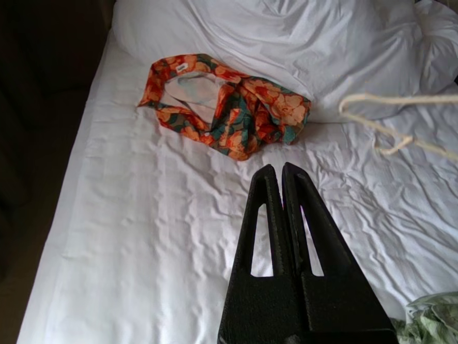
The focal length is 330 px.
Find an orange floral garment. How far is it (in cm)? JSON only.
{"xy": [261, 111], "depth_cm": 80.3}
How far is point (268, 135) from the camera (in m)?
0.818
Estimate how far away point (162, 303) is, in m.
0.586
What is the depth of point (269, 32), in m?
0.828
